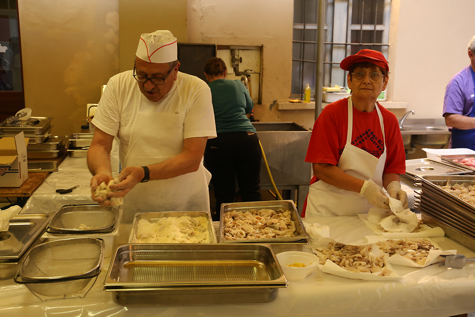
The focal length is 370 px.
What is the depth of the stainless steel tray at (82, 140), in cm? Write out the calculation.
Opposite edges: (69, 139), (92, 139)
True size: about 24.1 cm
Size in pixels = 92 - 69 = 23 px
Depth = focal length * true size / size in pixels = 370 * 24.1 / 23 = 387.7 cm
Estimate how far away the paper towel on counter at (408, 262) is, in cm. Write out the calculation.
Opposite edges: (365, 236), (456, 253)
True size: about 39.8 cm
Size in pixels = sqrt((456 - 365)^2 + (253 - 236)^2) = 93 px
Depth = focal length * true size / size in pixels = 370 * 39.8 / 93 = 158.3 cm
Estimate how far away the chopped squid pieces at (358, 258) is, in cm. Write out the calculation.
Opposite edges: (315, 252), (385, 261)
True size: about 30.2 cm
Size in pixels = sqrt((385 - 315)^2 + (261 - 252)^2) = 71 px
Depth = focal length * true size / size in pixels = 370 * 30.2 / 71 = 157.4 cm
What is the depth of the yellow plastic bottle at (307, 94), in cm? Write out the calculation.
Opposite edges: (307, 83), (306, 102)
True size: about 28.3 cm
Size in pixels = sqrt((307 - 306)^2 + (102 - 83)^2) = 19 px
Depth = focal length * true size / size in pixels = 370 * 28.3 / 19 = 551.1 cm
